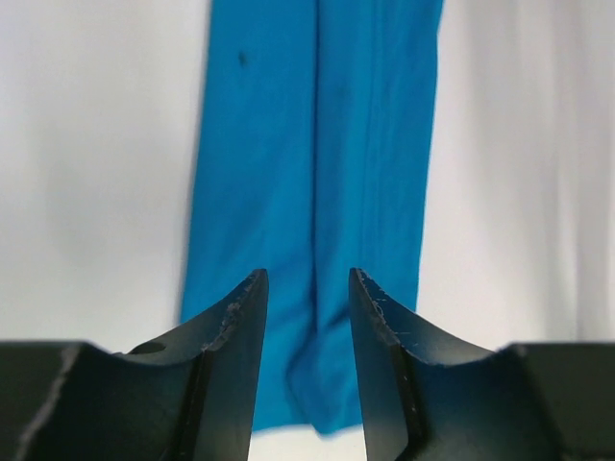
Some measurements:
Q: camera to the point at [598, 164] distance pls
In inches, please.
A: 16.7 in
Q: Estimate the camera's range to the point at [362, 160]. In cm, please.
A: 27.3 cm
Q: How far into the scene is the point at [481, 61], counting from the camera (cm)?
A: 33.1 cm
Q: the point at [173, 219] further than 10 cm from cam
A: Yes
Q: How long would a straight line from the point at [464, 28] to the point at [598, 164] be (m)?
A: 0.243 m
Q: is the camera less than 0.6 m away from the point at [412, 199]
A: Yes
